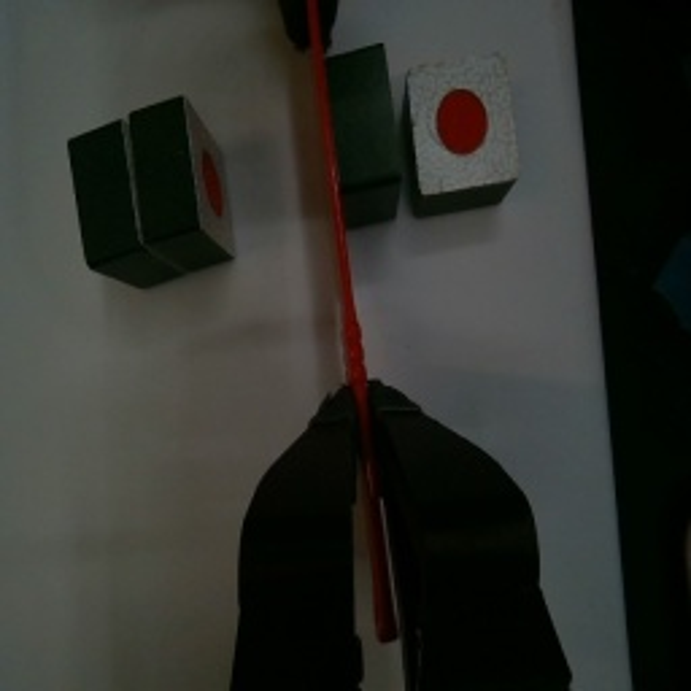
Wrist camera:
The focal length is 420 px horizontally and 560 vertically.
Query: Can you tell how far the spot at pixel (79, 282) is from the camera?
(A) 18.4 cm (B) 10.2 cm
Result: A
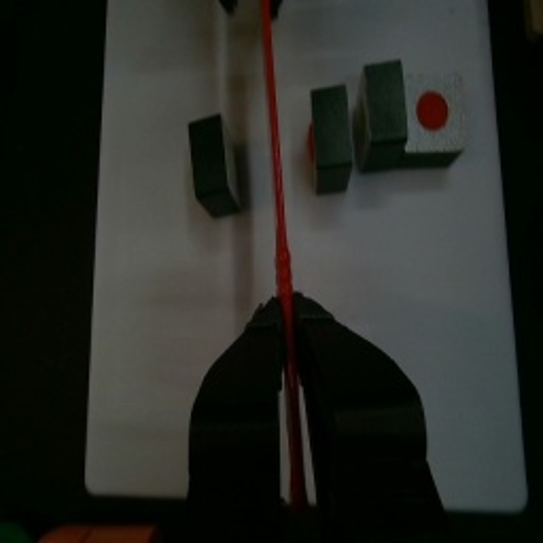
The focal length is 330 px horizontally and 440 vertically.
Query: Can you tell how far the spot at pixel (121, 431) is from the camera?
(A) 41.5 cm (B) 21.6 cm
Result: B
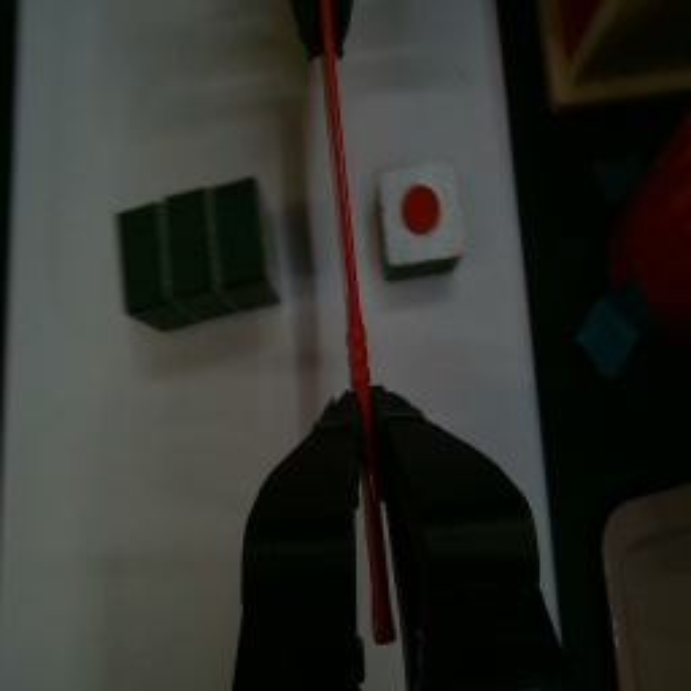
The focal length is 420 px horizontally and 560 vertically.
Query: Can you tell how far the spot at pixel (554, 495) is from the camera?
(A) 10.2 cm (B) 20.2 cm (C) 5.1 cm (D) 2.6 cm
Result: B
